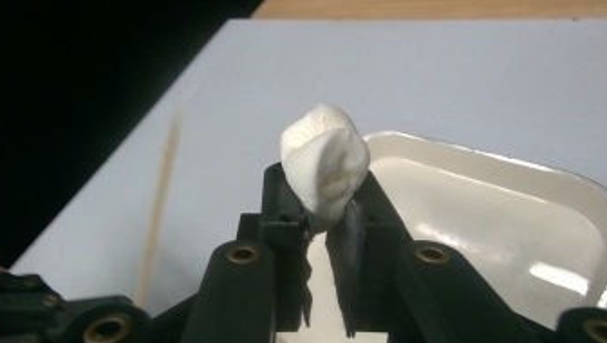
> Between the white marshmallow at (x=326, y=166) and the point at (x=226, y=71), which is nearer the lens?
The white marshmallow at (x=326, y=166)
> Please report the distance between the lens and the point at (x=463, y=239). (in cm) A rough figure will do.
21 cm
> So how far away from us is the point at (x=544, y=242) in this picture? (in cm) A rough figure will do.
19 cm
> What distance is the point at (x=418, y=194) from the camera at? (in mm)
240 mm
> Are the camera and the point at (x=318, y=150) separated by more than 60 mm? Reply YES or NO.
YES
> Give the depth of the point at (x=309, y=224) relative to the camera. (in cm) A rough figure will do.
9 cm
